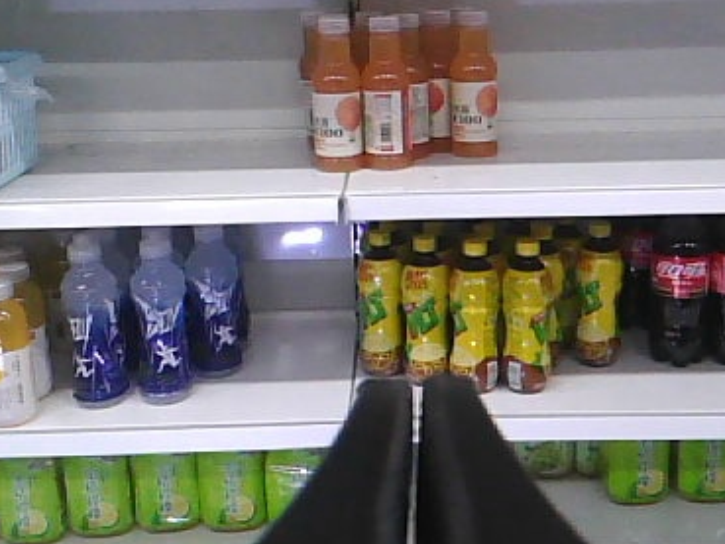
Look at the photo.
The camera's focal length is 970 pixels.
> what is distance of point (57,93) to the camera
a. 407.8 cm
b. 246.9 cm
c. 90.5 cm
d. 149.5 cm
d.
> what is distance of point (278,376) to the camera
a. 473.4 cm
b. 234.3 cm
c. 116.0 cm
c.
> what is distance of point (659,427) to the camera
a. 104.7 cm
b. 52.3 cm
a.
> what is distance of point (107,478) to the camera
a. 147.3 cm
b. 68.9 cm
a.
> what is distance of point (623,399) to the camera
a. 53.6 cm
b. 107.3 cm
b.
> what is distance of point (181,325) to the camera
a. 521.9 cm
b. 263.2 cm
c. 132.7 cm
c.
